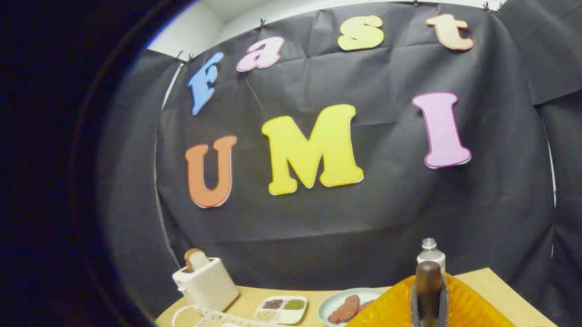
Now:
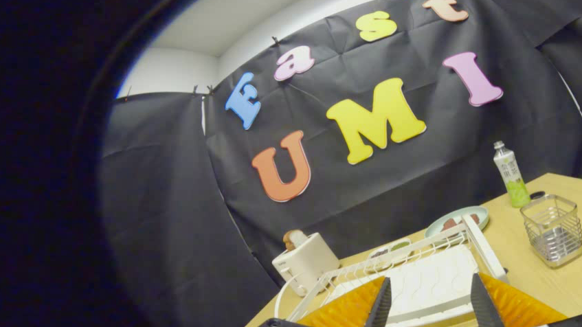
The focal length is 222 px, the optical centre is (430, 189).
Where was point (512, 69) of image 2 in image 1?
[494, 127]
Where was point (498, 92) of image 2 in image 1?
[465, 155]
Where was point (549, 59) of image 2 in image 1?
[544, 125]
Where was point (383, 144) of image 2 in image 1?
[309, 183]
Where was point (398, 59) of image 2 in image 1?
[365, 81]
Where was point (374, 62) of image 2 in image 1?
[336, 77]
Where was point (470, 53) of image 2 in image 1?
[451, 96]
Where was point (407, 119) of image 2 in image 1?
[345, 161]
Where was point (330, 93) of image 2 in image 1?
[275, 102]
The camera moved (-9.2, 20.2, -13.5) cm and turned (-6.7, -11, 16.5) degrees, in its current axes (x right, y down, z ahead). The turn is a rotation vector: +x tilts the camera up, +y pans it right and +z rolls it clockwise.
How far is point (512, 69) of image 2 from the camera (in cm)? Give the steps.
Same point in image 1: (494, 127)
Lens distortion: too large to triangulate
Estimated depth: about 81.7 cm
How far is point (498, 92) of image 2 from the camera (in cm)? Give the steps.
Same point in image 1: (465, 155)
Lens distortion: too large to triangulate
Estimated depth: about 83.7 cm
